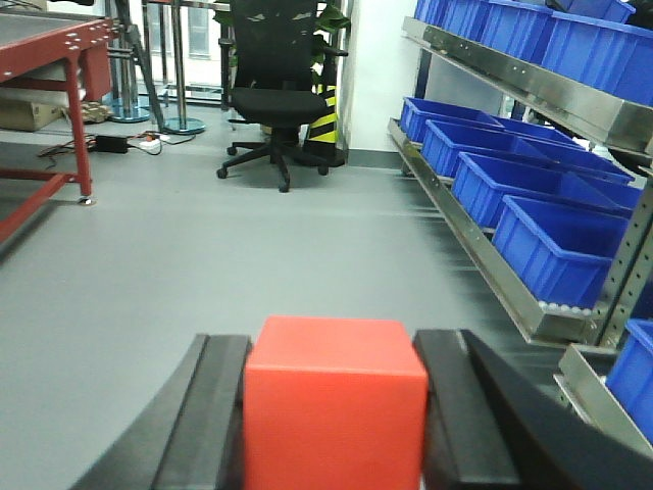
The block at column 336, row 409 — depth (metres)? -> 0.09
closest to cam between the point at column 85, row 193 and the point at column 161, row 351? -> point at column 161, row 351
Depth estimate for the point at column 424, row 161, please. Use metres. -> 2.27
Can you measure the block at column 336, row 409 to the point at column 161, row 351 (metres)? -> 1.59
What's the spatial distance between the point at column 424, row 161 and the point at column 27, row 152 (metres)? -> 2.24
I want to know how far the point at column 15, row 199 is from the camera. Use metres. -> 2.36
Tell me how far into the scene the point at column 27, row 152 sits, measured from the camera. Use metres. -> 2.91
